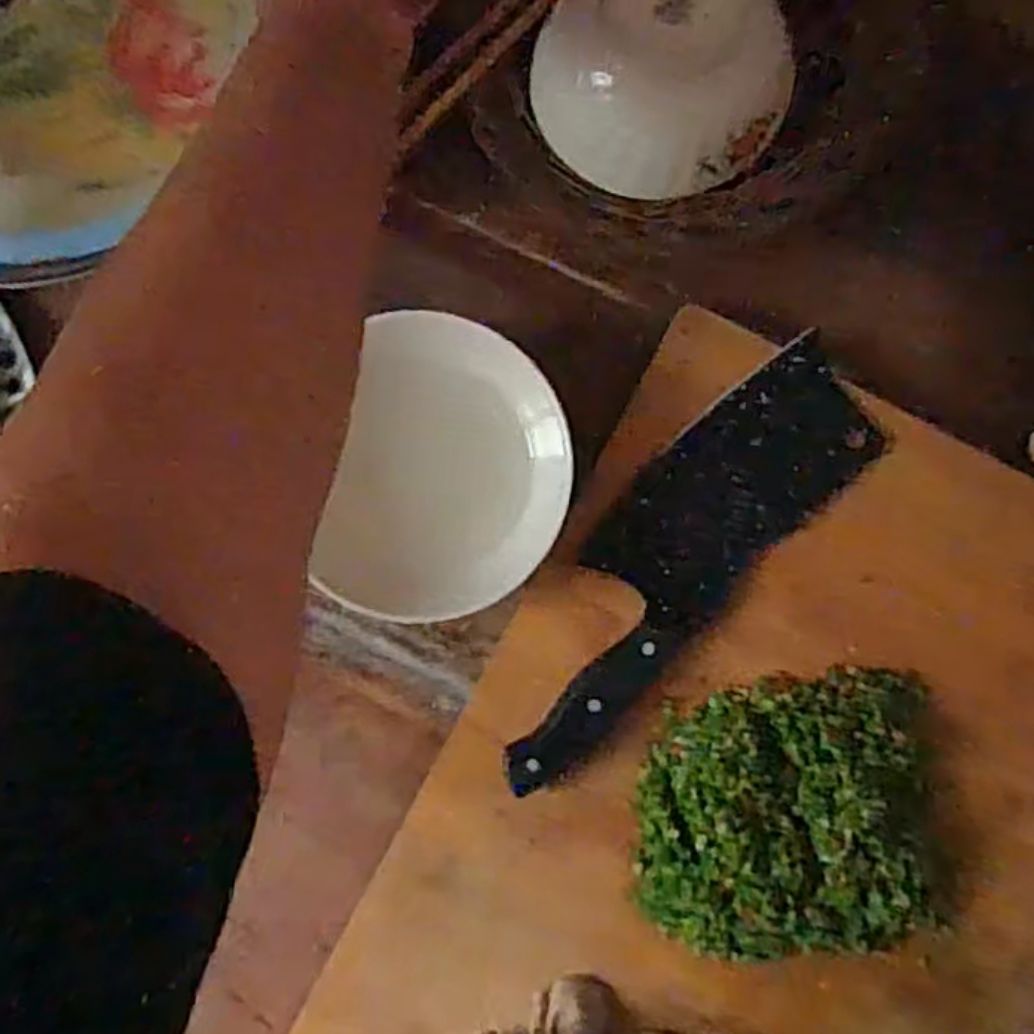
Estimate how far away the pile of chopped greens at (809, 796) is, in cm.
47.6
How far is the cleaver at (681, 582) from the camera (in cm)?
49.0
